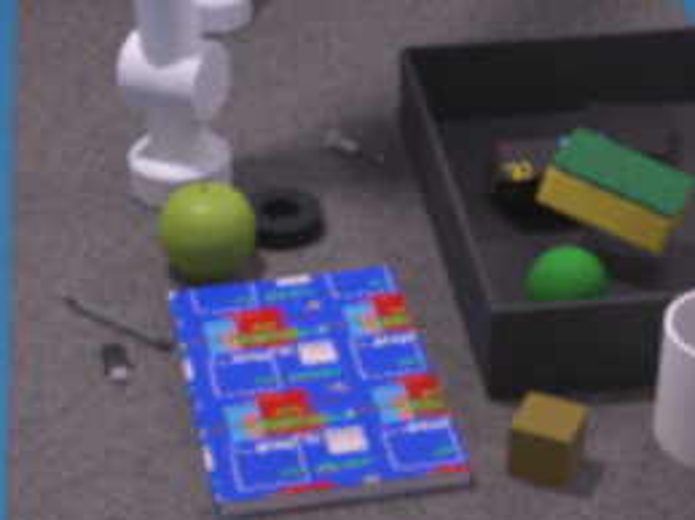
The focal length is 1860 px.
The nearer to the camera, of point 44,30 and the book at 312,392, is the book at 312,392.
The ball at 567,277 appears at a camera distance of 4.4ft.
Point 312,231 has a depth from the camera of 4.8ft.
The distance from the book at 312,392 to the ball at 567,277 is 0.7ft.
The scene depth at the sponge at 618,191 is 4.5ft.
Point 350,87 lies at roughly 5.5ft from the camera.
The picture puts point 403,467 at a depth of 4.0ft.
The distance between the lens and point 441,255 is 4.7ft.
